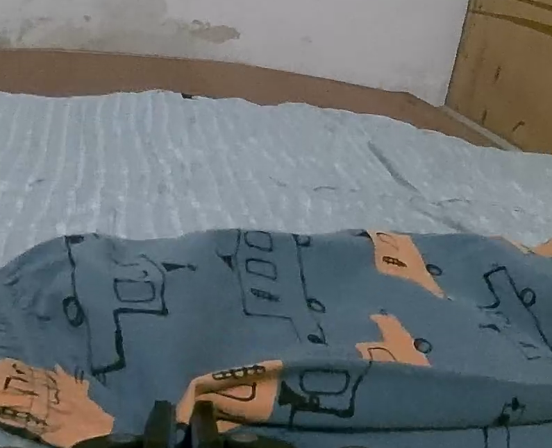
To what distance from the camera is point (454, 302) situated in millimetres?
294

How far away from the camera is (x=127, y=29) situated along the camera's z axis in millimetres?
1391

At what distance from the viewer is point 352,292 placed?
27.8 centimetres

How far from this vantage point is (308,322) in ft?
0.817

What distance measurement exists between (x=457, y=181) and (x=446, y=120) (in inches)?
33.59

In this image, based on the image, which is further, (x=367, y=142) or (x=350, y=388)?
(x=367, y=142)

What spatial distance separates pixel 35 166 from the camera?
1.321 ft

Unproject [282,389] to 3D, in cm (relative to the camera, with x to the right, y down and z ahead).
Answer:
(0.3, 5.8, 17.4)

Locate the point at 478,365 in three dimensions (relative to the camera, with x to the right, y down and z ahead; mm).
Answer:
(107, 69, 245)

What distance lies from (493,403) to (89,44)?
1.468 metres

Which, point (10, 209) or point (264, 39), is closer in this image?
point (10, 209)

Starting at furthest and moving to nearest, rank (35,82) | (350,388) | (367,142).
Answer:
(35,82) > (367,142) > (350,388)

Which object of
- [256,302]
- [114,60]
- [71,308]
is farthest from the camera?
[114,60]

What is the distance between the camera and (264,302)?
24.9 centimetres

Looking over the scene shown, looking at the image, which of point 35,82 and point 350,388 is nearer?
point 350,388

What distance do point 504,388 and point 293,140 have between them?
435mm

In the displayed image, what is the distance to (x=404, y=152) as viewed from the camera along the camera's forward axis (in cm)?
63.5

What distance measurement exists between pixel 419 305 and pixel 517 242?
10.15 inches

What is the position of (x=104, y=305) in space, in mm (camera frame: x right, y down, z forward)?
(-72, 34, 208)

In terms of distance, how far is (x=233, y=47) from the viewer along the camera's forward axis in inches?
59.14

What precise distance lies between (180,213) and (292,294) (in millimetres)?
137

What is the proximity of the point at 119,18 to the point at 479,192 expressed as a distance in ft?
3.889

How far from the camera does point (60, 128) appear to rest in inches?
19.57
